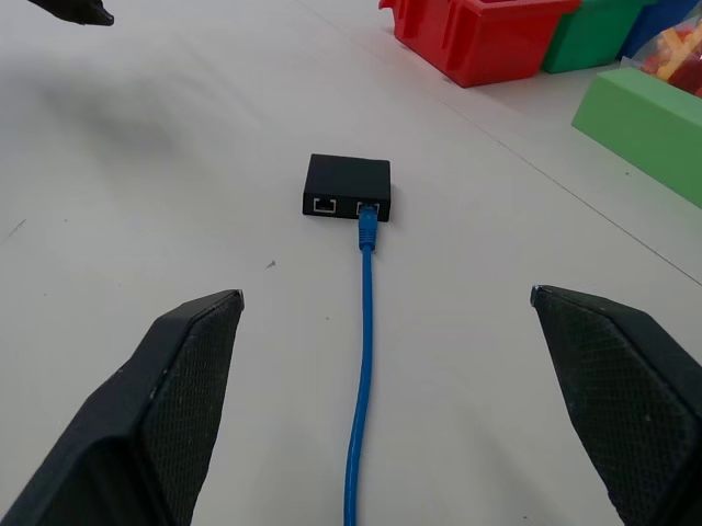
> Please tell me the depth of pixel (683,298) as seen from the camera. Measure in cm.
26.0 centimeters.
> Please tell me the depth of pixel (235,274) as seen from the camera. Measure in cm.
23.8 centimeters.
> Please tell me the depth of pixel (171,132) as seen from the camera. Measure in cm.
32.5 centimeters.
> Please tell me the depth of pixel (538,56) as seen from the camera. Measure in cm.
45.5 centimeters.
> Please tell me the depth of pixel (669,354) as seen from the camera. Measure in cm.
6.7 centimeters.
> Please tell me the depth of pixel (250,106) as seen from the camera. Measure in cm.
36.2 centimeters.
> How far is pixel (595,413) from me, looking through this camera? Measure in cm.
7.7 centimeters.
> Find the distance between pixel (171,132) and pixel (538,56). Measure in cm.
37.8 centimeters.
